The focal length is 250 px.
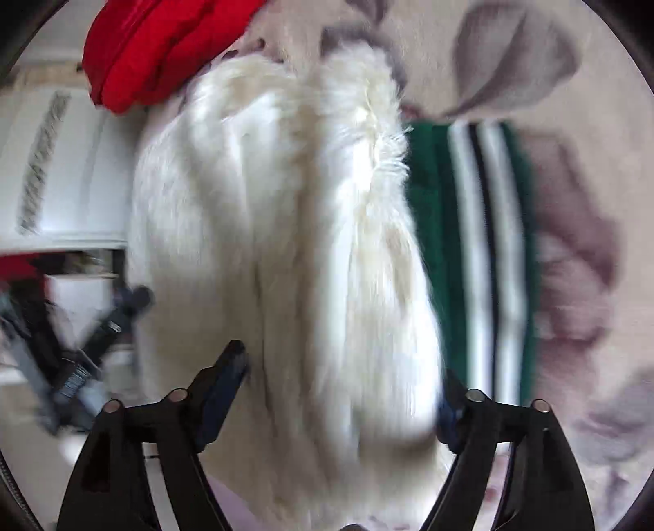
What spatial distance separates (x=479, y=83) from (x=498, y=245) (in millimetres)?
225

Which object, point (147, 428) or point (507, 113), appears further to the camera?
point (507, 113)

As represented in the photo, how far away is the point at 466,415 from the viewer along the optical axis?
0.07 metres

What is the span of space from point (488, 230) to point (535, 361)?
155 mm

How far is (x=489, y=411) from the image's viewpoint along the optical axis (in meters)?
0.06

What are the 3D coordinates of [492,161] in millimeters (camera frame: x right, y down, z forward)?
(161, -111, 190)

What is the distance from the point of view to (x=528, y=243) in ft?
0.63

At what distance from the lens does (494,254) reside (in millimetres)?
193

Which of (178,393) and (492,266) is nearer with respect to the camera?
(178,393)

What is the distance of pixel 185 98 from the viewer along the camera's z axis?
541mm

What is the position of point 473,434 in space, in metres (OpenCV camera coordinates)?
(0.043, 0.048, 0.054)

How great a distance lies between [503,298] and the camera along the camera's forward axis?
7.54 inches

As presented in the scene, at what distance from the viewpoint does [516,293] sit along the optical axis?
0.629 ft

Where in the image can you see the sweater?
(285,245)

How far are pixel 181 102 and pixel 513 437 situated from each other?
0.95m

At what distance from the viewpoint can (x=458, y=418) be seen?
0.07m

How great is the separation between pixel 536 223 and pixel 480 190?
0.08 meters
